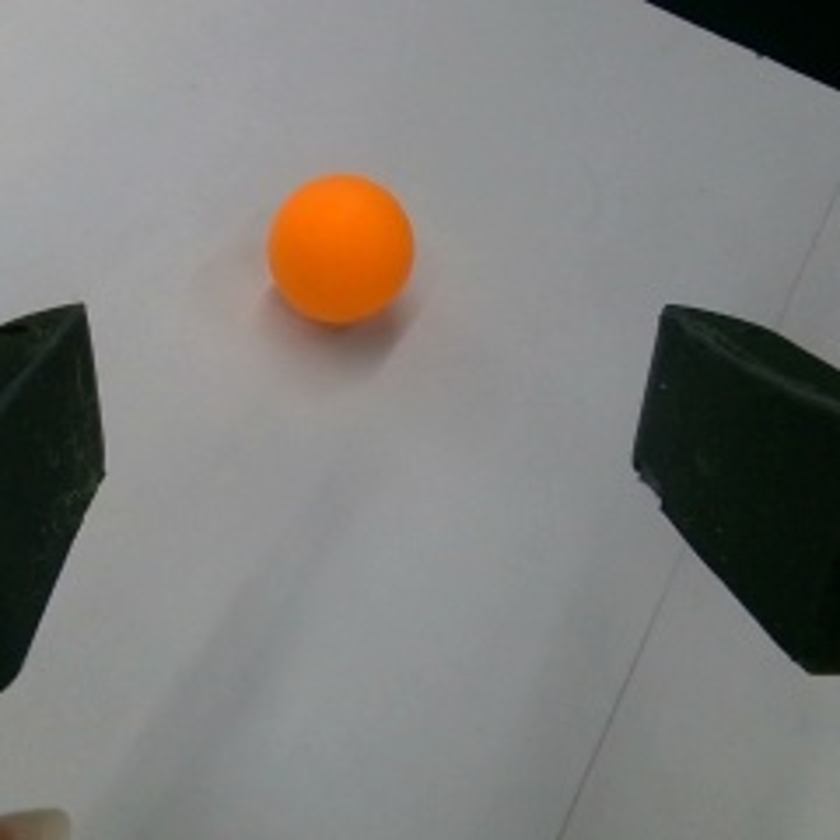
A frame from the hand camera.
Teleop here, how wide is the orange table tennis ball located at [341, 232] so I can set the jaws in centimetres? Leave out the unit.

3.7

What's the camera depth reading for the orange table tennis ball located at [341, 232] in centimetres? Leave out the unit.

19.2

